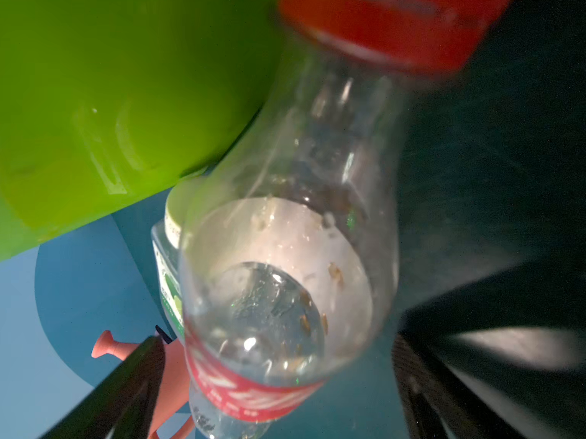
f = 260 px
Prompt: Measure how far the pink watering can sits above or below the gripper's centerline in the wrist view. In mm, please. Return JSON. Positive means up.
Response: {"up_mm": -353}

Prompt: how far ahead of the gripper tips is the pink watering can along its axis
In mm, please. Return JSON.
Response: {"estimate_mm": 192}

